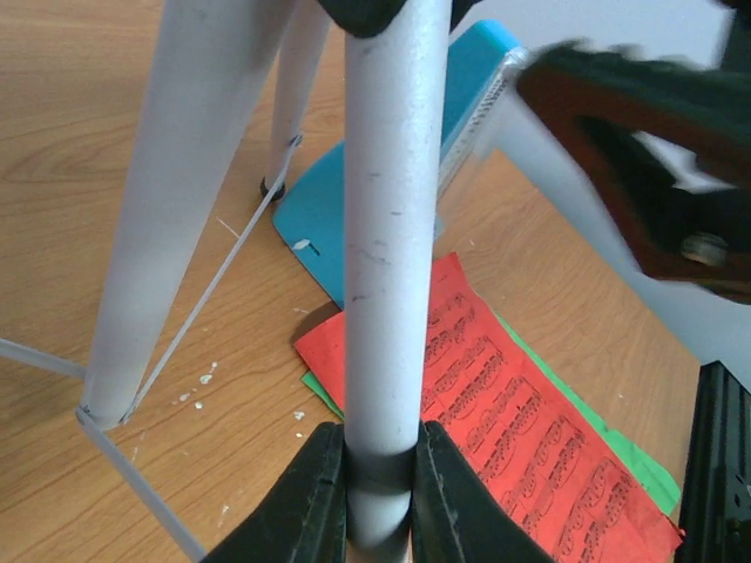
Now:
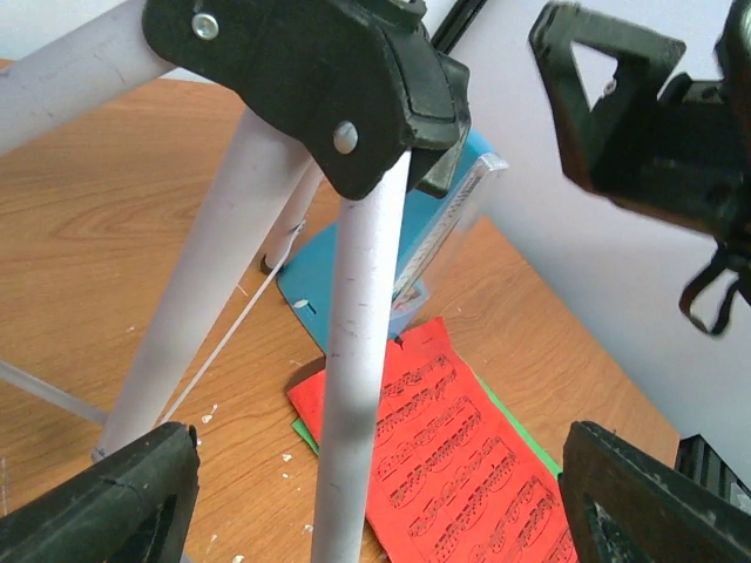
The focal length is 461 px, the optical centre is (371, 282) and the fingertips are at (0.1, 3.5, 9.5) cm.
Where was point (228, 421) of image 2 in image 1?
[230, 380]
